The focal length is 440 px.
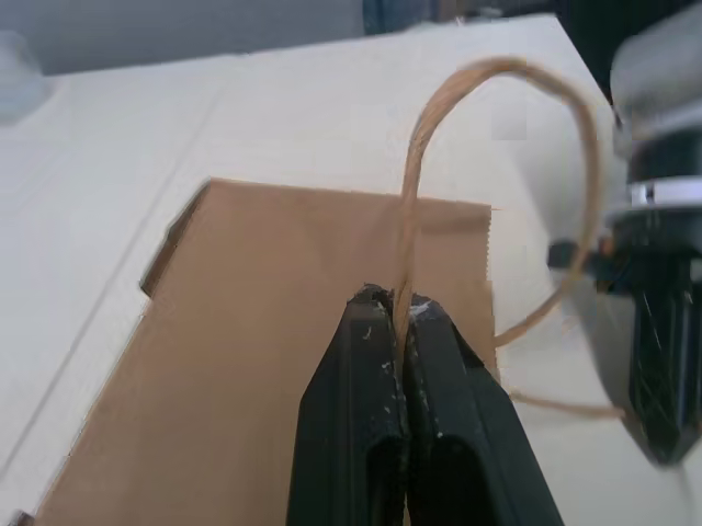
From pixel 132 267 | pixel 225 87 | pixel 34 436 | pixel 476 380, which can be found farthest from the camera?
pixel 225 87

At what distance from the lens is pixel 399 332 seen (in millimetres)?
74

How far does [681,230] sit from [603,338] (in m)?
0.076

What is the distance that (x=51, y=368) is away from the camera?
272mm

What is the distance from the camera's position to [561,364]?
8.74 inches

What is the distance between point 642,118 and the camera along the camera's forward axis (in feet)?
0.653

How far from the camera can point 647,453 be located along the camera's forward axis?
0.189 m

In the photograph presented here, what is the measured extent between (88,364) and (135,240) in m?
0.110

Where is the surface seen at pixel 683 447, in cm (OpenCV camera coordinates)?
(13.8, 7.6, 17.8)

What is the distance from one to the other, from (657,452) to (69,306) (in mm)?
357

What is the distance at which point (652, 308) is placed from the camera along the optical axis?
0.606 feet

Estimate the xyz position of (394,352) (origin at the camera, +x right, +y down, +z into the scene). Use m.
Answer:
(0.007, 0.014, 0.069)

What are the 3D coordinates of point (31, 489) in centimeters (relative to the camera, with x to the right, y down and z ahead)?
(-16.6, 11.7, 22.3)

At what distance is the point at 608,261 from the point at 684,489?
3.93 inches

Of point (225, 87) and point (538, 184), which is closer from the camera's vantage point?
point (538, 184)

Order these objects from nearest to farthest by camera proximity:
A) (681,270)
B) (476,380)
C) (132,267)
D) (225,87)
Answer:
(476,380) → (681,270) → (132,267) → (225,87)

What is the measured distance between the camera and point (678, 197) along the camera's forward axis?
17.6 cm

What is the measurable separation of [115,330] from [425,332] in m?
0.272

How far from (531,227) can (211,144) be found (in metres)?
0.309

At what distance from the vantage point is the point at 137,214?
366 mm

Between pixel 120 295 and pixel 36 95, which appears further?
pixel 36 95

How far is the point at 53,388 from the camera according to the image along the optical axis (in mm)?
262

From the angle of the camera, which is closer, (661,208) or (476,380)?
(476,380)
